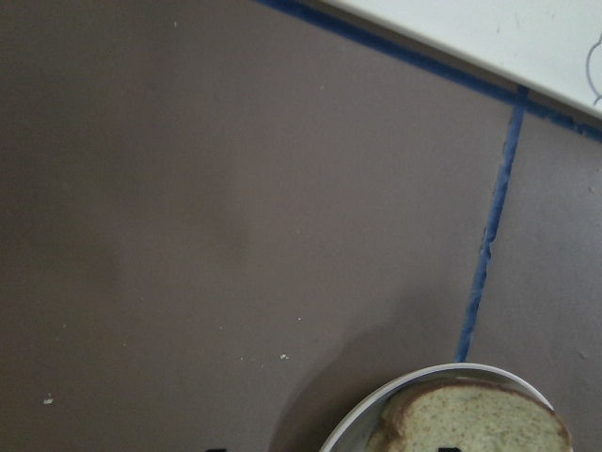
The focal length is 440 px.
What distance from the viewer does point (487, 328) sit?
0.303 m

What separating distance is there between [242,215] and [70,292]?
0.098 meters

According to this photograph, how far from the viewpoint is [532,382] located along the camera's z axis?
0.315m

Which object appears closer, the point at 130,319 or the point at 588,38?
the point at 130,319

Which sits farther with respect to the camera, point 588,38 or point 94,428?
point 588,38

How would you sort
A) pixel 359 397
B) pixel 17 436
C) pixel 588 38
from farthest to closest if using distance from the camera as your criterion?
pixel 588 38 → pixel 359 397 → pixel 17 436

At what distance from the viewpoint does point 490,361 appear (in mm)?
304

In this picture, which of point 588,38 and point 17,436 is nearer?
point 17,436

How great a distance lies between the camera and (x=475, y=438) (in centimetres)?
24.2

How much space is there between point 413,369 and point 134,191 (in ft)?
0.671

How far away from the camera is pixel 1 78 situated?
215 millimetres

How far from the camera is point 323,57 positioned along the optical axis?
0.262 meters

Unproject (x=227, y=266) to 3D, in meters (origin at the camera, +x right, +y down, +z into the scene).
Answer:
(-0.042, 0.021, 0.250)

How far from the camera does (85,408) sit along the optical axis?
231 mm

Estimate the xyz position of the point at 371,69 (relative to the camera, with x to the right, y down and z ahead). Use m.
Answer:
(0.043, -0.098, 0.270)

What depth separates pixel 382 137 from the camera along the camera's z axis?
10.80 inches

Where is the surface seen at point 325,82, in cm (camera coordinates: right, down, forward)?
(1.5, -8.8, 26.2)

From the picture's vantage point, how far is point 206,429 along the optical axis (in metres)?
0.250

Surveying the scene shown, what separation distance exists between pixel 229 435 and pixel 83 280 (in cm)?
12.0

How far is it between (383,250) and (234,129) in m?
0.118

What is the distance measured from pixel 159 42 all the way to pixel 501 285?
26.6cm

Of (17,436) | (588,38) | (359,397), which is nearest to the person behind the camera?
(17,436)

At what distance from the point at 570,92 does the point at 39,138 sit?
1.126ft
